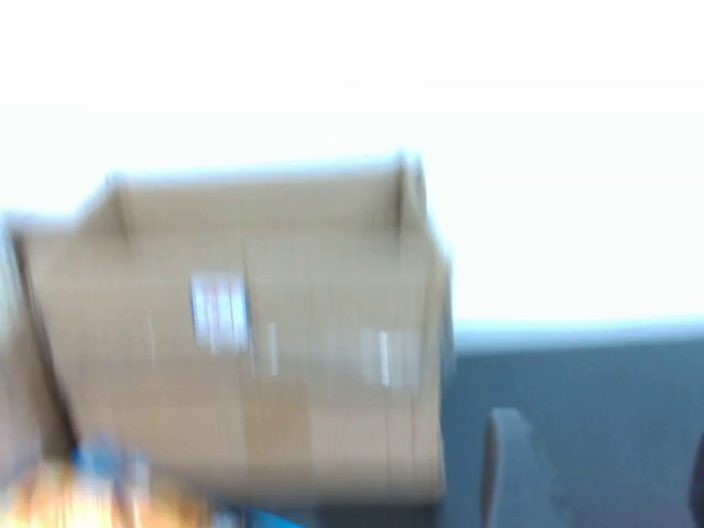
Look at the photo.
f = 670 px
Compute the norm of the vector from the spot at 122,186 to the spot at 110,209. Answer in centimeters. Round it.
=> 3 centimeters
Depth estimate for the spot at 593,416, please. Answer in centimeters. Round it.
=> Maybe 60 centimeters.
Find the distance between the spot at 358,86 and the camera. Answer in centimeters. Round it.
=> Estimated at 61 centimeters.
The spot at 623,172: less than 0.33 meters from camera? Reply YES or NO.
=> NO
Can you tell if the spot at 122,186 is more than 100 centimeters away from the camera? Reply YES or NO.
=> NO
